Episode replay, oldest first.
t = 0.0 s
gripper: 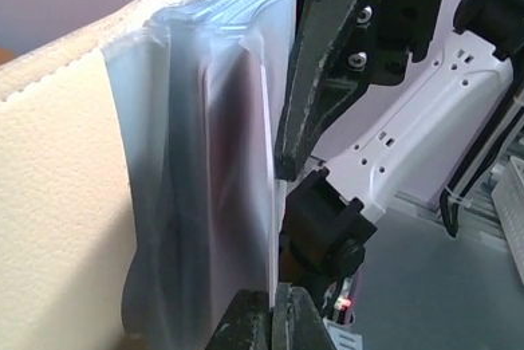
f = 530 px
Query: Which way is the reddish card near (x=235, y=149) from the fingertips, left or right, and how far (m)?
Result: 0.008 m left
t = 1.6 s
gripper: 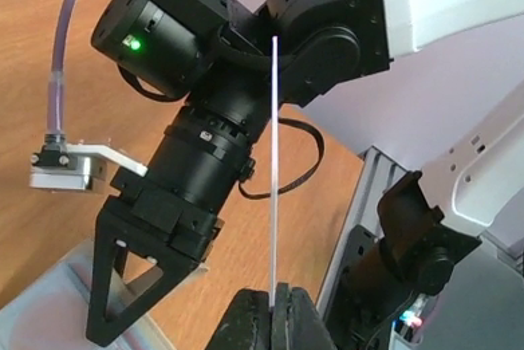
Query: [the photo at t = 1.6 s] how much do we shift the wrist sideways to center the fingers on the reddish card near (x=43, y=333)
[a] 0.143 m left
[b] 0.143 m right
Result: [a] 0.143 m left
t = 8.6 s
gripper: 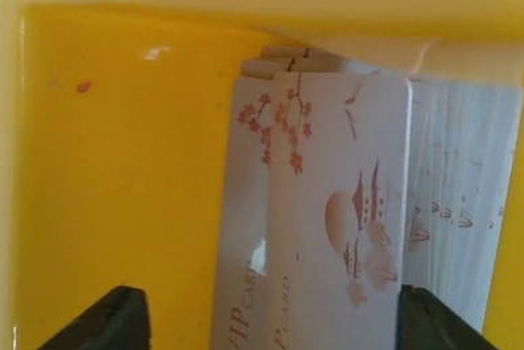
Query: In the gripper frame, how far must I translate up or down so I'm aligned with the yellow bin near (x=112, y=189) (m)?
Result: 0.012 m up
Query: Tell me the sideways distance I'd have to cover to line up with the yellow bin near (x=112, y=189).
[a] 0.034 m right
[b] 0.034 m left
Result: [b] 0.034 m left
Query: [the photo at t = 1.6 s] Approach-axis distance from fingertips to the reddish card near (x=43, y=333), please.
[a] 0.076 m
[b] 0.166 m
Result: [b] 0.166 m
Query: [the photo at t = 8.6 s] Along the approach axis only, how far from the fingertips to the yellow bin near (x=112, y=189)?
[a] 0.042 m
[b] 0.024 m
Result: [b] 0.024 m
